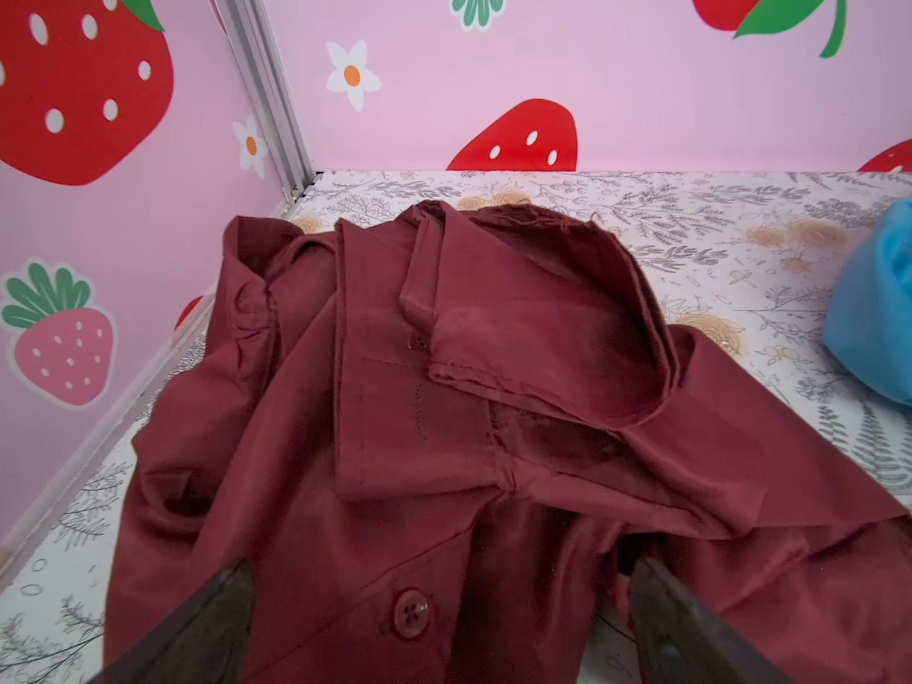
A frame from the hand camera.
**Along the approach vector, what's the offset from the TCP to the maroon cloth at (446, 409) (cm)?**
5.3

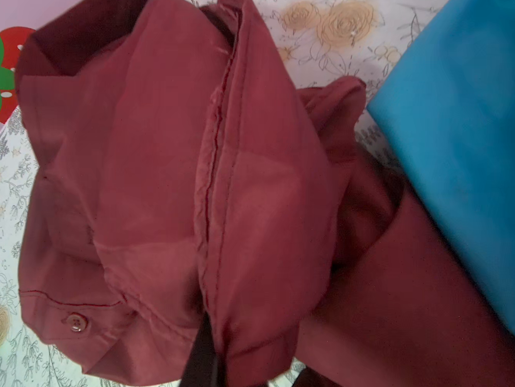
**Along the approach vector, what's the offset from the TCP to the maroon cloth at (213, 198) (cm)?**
0.8

